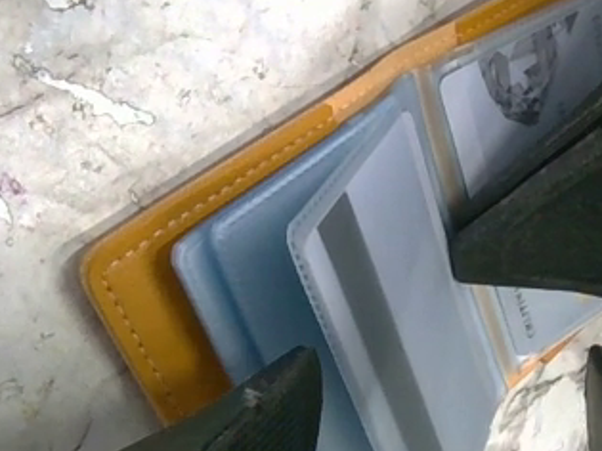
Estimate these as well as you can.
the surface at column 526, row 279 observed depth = 18.4 cm
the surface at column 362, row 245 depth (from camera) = 16.5 cm
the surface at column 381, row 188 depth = 17.1 cm
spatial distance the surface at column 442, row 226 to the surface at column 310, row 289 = 4.8 cm
